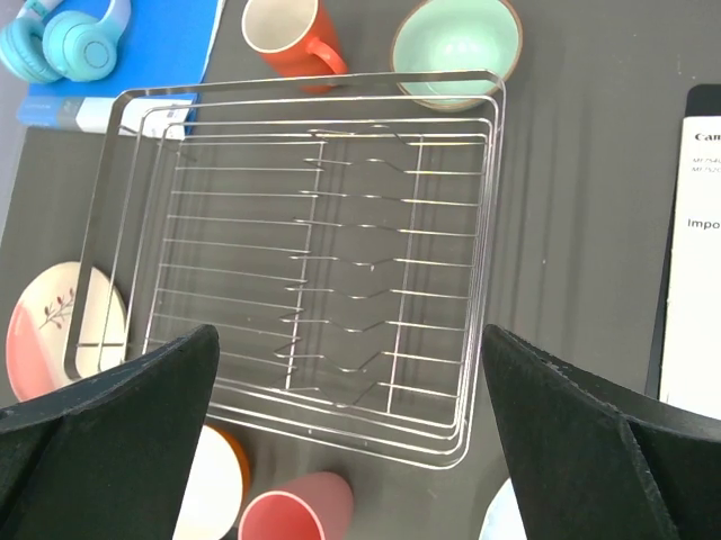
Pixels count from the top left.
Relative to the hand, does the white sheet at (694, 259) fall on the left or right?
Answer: right
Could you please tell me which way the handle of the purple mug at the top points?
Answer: The mug is orange, not purple; its handle points to the lower right.
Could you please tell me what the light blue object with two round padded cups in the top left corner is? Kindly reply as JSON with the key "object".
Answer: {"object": "headphones"}
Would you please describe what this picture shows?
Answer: An empty metal wire rack sits on a dark grey surface between two black gripper fingers, surrounded by mugs, dishes, headphones and a printed sheet.
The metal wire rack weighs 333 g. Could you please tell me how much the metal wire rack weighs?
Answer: 333 g
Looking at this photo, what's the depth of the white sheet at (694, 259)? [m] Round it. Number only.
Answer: 0.37
